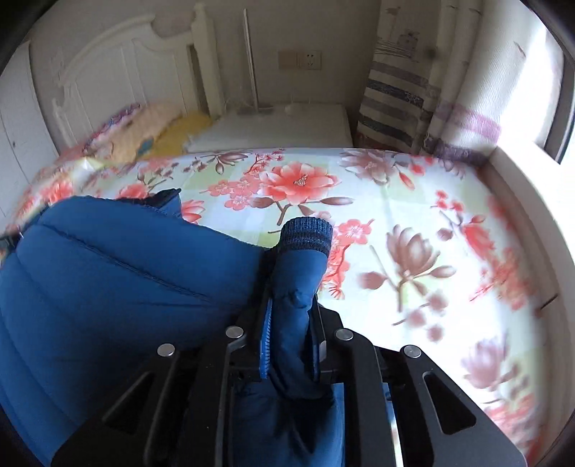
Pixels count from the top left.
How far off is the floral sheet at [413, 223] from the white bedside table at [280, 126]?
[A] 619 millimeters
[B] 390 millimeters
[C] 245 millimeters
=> [A]
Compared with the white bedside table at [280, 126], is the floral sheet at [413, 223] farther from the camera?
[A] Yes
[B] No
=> [B]
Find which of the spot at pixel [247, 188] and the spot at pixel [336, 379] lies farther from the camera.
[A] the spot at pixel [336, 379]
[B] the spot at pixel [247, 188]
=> [B]
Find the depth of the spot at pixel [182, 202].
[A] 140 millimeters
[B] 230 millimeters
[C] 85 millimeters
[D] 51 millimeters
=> [B]
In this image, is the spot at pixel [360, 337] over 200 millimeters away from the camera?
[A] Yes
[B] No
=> [B]
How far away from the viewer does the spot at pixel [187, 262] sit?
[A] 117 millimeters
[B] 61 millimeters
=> [A]
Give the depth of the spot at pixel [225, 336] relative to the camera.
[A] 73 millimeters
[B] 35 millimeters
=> [A]
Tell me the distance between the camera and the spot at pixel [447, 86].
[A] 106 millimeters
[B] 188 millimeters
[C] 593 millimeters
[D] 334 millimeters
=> [B]
